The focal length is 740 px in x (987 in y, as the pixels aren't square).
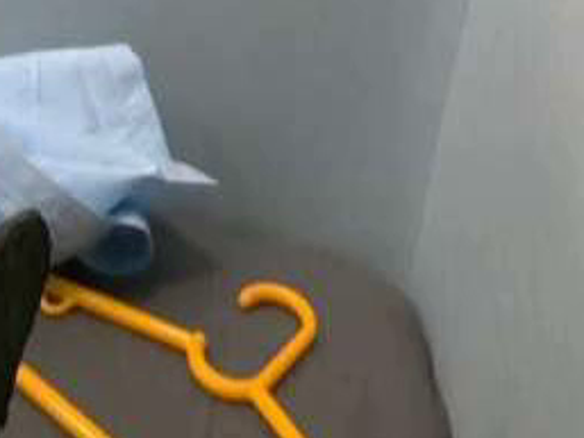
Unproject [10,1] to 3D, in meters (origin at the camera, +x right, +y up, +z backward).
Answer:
(-0.250, 0.145, -0.651)

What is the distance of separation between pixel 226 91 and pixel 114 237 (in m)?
0.192

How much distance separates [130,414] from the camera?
1.497 ft

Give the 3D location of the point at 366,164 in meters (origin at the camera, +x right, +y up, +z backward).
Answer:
(0.070, 0.038, -0.684)

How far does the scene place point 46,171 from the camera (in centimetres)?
47.8

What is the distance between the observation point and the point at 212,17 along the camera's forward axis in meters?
0.648

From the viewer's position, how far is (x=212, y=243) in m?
0.604

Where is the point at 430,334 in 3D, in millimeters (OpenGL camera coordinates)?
(116, -72, -610)

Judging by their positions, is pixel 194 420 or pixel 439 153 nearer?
pixel 194 420

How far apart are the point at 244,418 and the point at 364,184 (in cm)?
26.8

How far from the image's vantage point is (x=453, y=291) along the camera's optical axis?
1.865 feet

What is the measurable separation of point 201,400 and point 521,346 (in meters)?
0.202

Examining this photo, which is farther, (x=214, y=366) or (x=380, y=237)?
(x=380, y=237)

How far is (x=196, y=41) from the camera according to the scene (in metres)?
0.655

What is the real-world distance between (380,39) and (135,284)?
270 mm

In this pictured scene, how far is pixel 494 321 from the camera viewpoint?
0.481 metres

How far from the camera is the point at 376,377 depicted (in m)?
0.538

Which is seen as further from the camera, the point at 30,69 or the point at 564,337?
the point at 30,69

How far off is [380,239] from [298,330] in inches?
7.12

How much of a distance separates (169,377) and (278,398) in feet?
0.241

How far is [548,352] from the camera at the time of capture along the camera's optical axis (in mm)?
399
